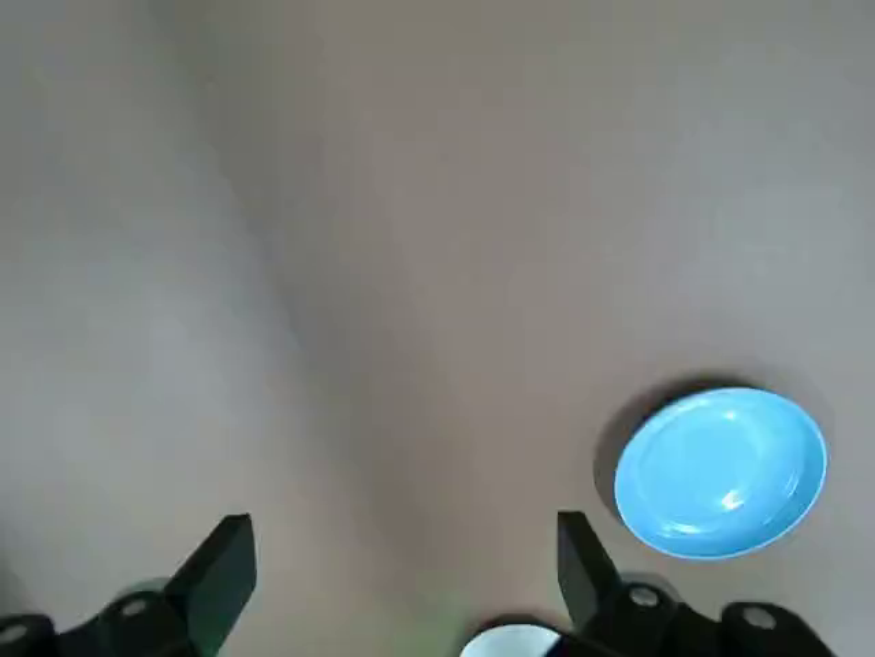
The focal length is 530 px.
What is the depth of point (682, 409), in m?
0.498
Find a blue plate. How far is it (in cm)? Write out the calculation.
Pixel: (721, 472)
Endpoints: (617, 474), (825, 474)
Span in pixels = 825 - 617 = 208 px
Actual span ≈ 20.0 cm
Depth = focal length · actual span / span in pixels = 530 · 20.0 / 208 = 51.0 cm
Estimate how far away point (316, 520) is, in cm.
57.8
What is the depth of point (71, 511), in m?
0.590
